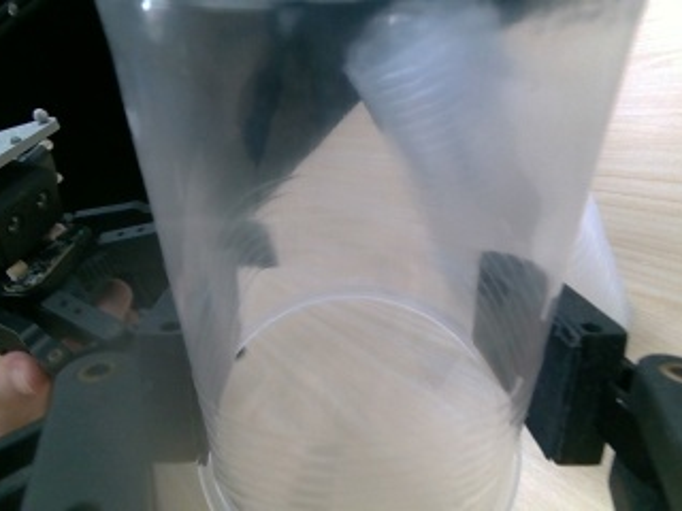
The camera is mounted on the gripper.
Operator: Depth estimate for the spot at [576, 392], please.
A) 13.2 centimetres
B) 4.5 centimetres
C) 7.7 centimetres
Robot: C) 7.7 centimetres
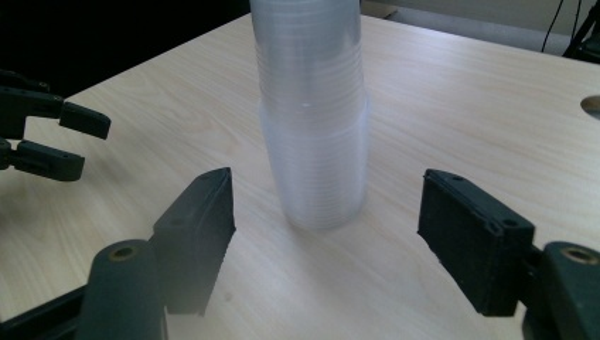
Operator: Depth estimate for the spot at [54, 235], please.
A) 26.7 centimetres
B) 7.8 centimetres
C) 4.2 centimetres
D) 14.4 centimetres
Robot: A) 26.7 centimetres
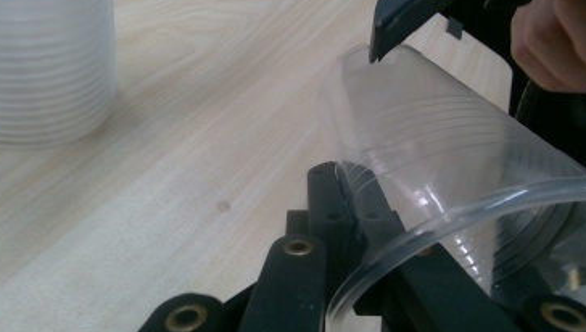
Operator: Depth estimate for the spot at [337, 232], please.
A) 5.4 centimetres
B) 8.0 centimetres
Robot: B) 8.0 centimetres
